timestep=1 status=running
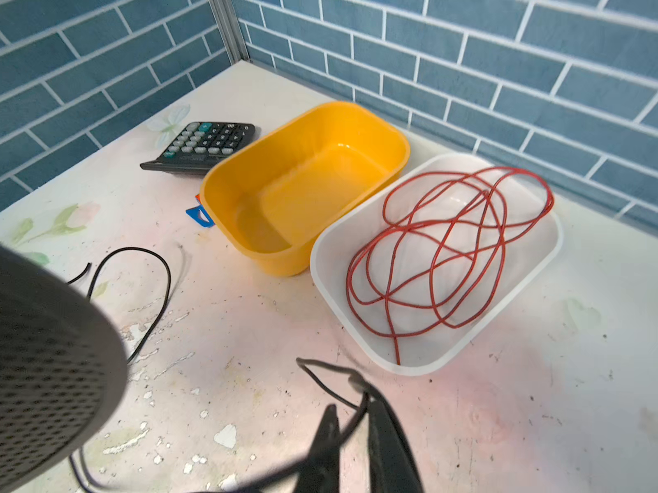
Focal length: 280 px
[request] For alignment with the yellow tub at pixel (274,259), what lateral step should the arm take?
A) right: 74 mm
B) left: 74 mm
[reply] B)
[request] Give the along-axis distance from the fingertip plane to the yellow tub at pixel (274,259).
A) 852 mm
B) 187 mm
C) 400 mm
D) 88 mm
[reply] B)
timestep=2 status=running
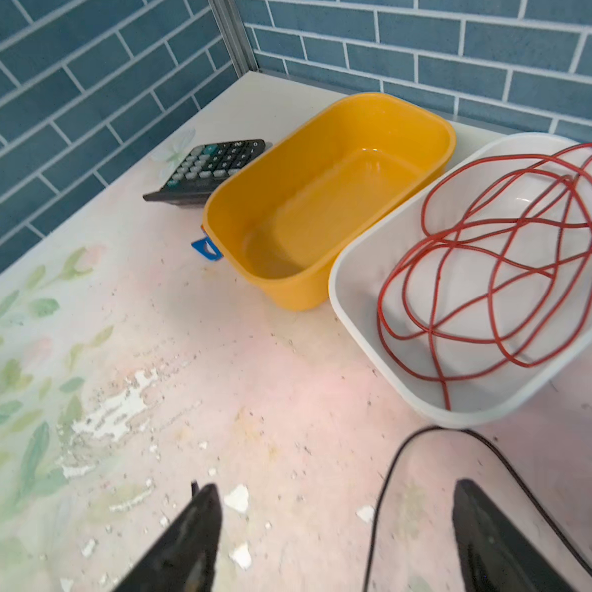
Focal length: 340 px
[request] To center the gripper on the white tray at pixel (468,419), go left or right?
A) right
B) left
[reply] A)
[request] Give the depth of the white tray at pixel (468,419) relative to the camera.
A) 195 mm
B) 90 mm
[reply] A)
